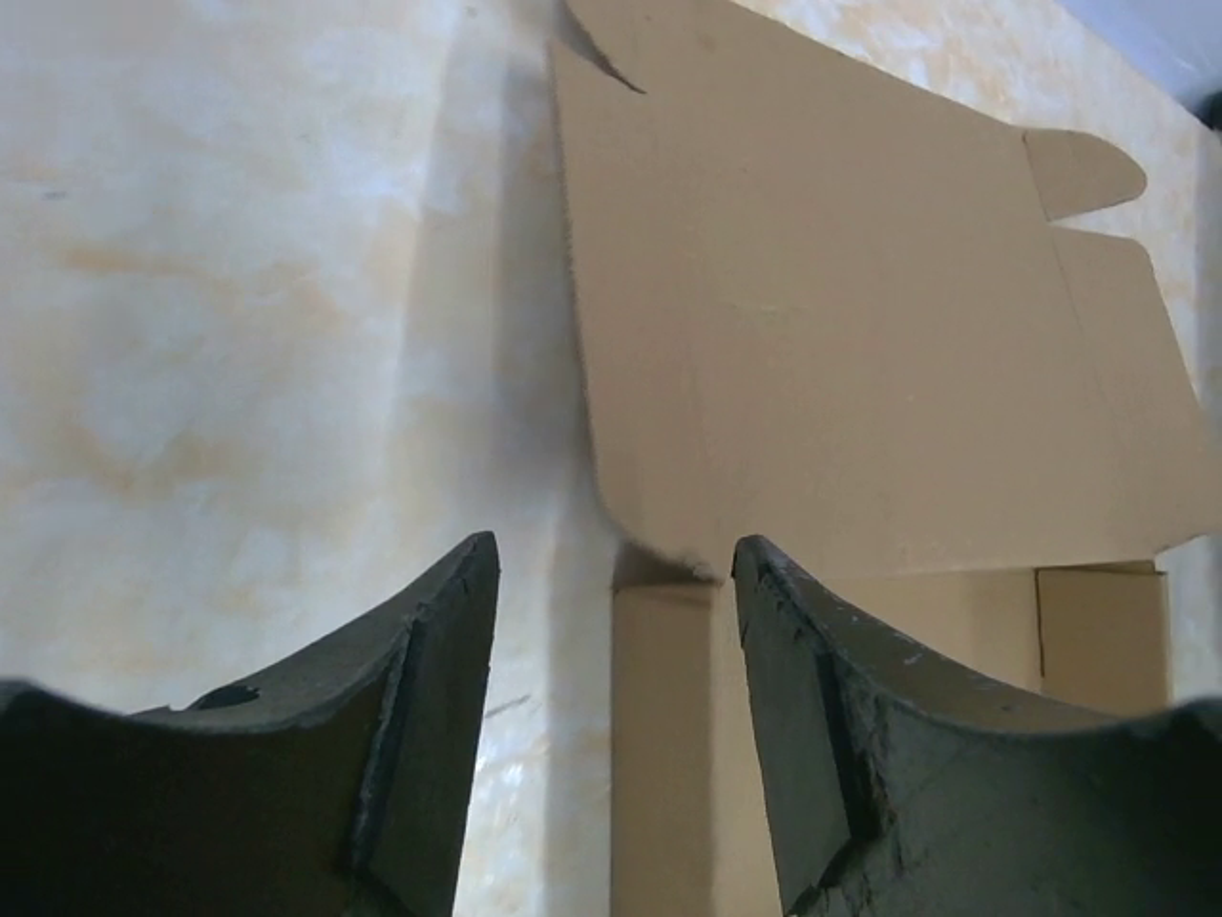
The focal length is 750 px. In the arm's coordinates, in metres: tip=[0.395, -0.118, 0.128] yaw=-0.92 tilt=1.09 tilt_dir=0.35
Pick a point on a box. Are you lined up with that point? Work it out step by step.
Box: pixel (854, 354)
Where the gripper would land if lowered straight down: (468, 559)
Offset right in the image ≈ 0.131 m
Offset up in the image ≈ 0.074 m
Image right, in the arm's axes = (cos(yaw), sin(yaw)) = (cos(-0.92), sin(-0.92)) = (0.606, -0.796)
Image up, in the arm's axes = (-sin(yaw), cos(yaw)) = (0.796, 0.606)
Move = offset right * image right + offset up * image up = 0.131 * (0.606, -0.796) + 0.074 * (0.796, 0.606) = (0.138, -0.059) m
Target = tip + move = (0.395, -0.118) + (0.138, -0.059) = (0.533, -0.177) m
Length of the move = sqrt(0.138^2 + (-0.059)^2) = 0.150 m
Lined up (within 0.02 m)? 0.150 >= 0.02, so no
